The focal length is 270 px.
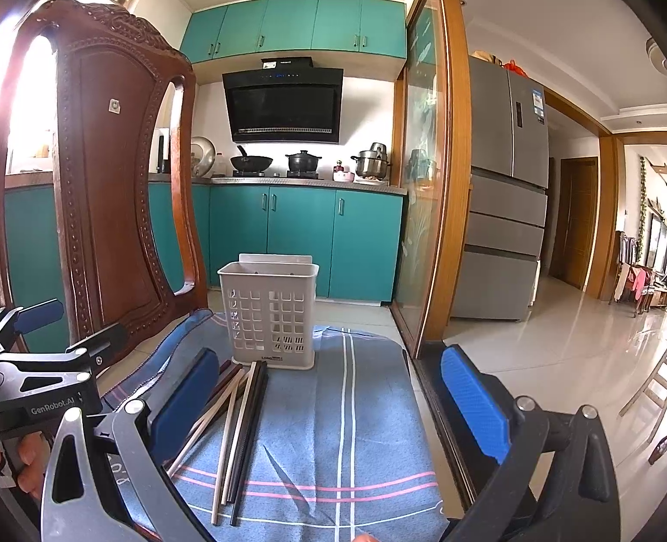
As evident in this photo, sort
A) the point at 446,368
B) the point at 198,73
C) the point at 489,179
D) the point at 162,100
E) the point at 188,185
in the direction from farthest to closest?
the point at 198,73 → the point at 489,179 → the point at 188,185 → the point at 162,100 → the point at 446,368

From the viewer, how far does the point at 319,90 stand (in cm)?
160.3

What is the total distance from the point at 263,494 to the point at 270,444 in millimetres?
69

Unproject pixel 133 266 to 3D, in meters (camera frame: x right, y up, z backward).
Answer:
(-0.288, 0.007, -0.305)

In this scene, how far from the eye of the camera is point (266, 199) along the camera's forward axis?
1607 millimetres

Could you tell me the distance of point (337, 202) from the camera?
160.4 cm

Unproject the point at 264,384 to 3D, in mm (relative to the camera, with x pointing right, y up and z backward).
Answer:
(-98, -162, -347)

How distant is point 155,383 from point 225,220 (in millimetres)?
1509

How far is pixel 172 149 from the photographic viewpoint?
1.288 ft

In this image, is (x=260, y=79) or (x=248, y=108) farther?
(x=248, y=108)

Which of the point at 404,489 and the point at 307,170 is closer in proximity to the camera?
the point at 404,489

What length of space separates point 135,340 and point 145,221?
17.8 cm

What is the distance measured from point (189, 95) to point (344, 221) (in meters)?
1.30

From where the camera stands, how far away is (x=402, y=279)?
5.237 ft

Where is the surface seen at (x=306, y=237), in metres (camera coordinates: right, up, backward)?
(-0.168, 0.210, -1.670)

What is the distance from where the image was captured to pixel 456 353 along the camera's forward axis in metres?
0.10

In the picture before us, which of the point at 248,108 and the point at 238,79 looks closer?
the point at 238,79

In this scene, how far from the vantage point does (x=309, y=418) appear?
0.29 m

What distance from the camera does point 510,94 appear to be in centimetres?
120.6

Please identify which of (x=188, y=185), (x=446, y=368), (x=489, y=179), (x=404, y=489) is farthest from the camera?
(x=489, y=179)

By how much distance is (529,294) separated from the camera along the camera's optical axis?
1554 mm

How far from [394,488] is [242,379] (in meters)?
0.26

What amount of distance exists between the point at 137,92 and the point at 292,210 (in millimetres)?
1365
